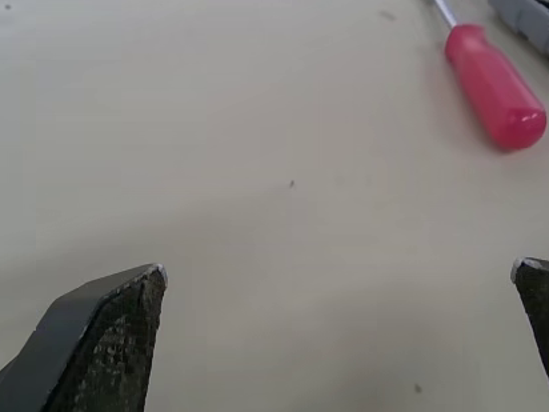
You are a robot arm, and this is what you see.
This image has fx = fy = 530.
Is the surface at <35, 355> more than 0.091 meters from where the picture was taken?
No
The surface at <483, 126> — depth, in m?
0.215
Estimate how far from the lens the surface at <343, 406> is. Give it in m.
0.118
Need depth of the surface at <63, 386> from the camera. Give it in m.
0.060
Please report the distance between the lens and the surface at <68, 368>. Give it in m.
0.062
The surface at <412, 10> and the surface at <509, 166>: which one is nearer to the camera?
surface at <509, 166>
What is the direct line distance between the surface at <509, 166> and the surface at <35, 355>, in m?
0.182
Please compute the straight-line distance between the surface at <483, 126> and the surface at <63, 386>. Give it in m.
0.198
